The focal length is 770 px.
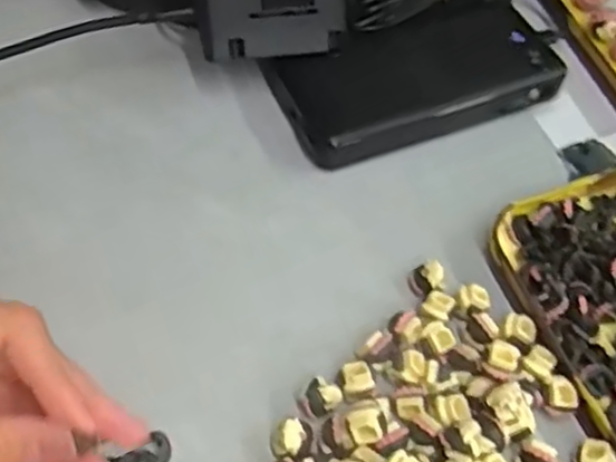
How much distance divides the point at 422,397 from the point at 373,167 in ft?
0.46

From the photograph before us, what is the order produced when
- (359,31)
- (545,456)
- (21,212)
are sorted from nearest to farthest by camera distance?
(545,456) < (21,212) < (359,31)

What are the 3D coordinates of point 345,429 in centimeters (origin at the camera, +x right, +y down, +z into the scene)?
(1.5, 8.0, 31.1)

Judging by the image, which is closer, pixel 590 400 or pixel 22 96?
pixel 590 400

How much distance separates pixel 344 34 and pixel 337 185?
0.09 metres

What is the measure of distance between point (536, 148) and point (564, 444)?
0.17 metres

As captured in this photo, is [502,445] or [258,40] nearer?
[502,445]

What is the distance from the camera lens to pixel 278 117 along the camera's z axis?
0.43 meters

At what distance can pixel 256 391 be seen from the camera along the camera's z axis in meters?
0.34

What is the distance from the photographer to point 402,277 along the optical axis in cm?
37.1

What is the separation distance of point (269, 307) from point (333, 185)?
0.271 ft

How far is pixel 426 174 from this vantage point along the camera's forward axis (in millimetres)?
412

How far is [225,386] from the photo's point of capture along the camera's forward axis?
0.34 meters

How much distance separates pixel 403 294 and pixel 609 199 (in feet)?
0.42

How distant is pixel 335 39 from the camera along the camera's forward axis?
0.42m

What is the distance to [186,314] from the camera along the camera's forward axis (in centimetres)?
36.2

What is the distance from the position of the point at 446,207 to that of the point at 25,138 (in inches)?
8.96

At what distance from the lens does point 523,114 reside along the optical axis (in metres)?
0.44

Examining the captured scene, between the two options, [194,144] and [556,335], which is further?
[194,144]

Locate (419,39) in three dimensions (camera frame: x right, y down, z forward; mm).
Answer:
(64, -111, 441)

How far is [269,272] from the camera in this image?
37.3 cm

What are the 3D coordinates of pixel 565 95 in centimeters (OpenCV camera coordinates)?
(15.8, -8.3, 46.6)

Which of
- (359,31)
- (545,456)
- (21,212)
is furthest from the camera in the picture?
(359,31)
